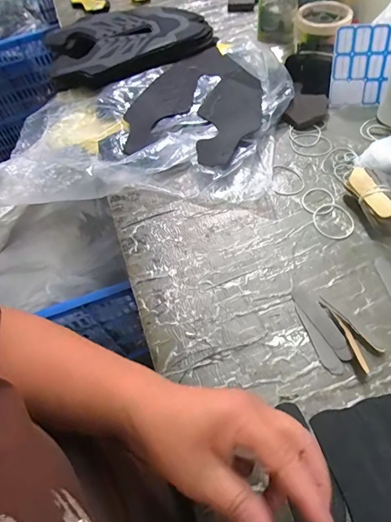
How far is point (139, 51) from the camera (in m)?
0.710
